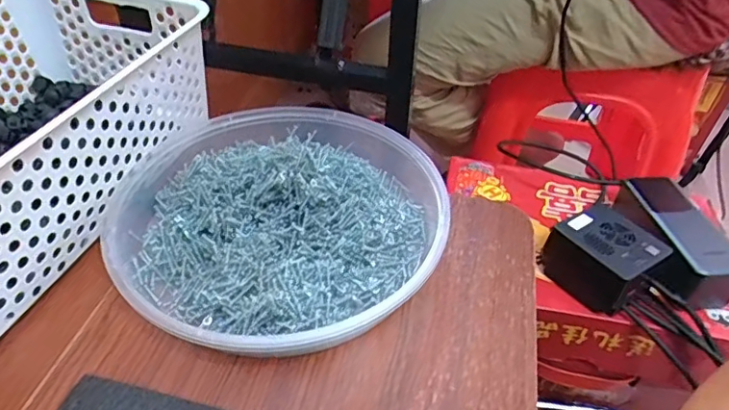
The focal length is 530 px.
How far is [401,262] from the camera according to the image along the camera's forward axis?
0.376 metres

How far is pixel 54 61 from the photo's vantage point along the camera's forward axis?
515 mm

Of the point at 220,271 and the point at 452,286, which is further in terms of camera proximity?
the point at 452,286

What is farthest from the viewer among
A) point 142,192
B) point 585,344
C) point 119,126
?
point 585,344

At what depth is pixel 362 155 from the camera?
461 mm

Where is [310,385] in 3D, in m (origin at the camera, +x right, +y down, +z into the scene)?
(-0.032, 0.108, 0.318)

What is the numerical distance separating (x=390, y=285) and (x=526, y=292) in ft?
0.323

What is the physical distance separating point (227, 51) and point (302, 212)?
36.4cm

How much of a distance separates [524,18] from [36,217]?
0.602m

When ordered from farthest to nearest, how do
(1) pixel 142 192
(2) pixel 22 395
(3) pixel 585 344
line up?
(3) pixel 585 344
(1) pixel 142 192
(2) pixel 22 395

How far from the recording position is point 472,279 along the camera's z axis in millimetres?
389

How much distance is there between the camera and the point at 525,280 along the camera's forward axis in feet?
1.260

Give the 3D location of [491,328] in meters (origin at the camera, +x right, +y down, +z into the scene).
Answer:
(0.085, 0.083, 0.358)

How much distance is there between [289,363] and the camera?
32.7 cm

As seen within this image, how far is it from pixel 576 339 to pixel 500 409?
19.1 centimetres

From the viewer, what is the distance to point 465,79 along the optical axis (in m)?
0.781

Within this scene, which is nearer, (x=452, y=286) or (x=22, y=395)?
(x=22, y=395)

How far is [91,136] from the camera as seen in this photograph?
34.8cm

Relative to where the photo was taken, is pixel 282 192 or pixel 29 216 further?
pixel 282 192

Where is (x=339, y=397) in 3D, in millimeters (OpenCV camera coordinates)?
(-15, 114, 315)

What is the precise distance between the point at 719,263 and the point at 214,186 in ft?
1.341

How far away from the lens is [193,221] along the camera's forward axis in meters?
0.380

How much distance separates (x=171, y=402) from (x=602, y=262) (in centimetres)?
33.7
